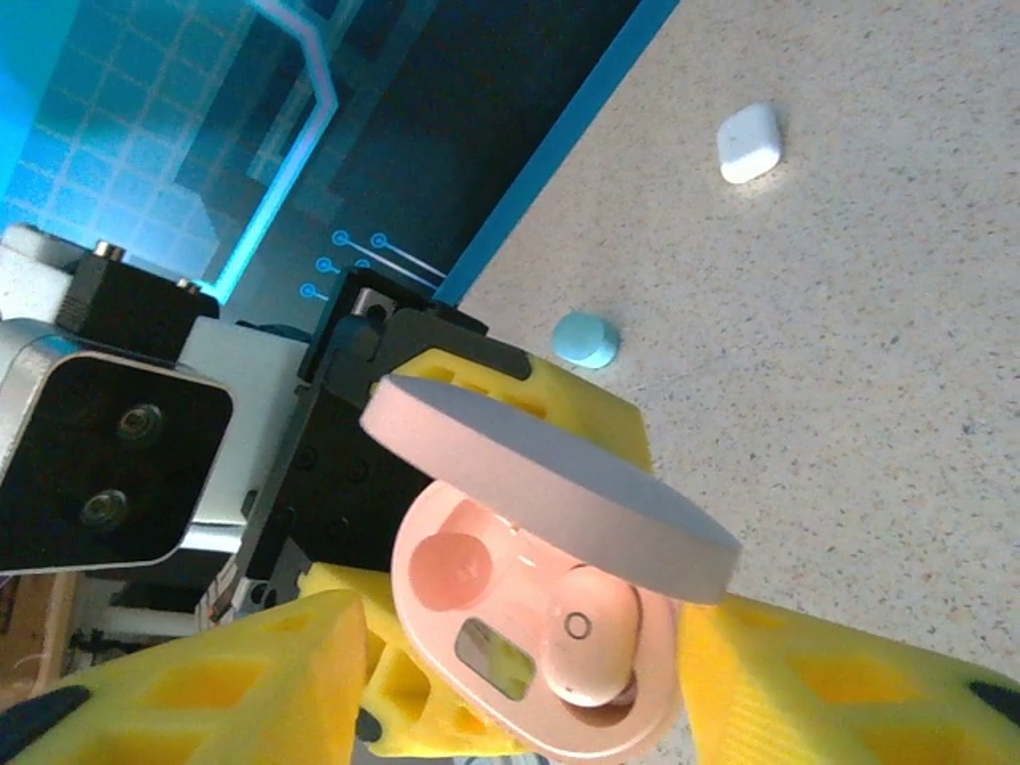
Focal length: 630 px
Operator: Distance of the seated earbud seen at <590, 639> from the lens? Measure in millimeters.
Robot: 93
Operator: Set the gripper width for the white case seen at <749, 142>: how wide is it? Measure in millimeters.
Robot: 46
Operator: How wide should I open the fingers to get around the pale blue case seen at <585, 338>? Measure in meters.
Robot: 0.059
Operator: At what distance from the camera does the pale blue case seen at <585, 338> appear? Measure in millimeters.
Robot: 504
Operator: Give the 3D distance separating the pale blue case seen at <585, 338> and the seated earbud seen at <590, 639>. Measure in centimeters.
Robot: 42.1
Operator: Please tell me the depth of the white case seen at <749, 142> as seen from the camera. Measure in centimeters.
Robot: 45.1
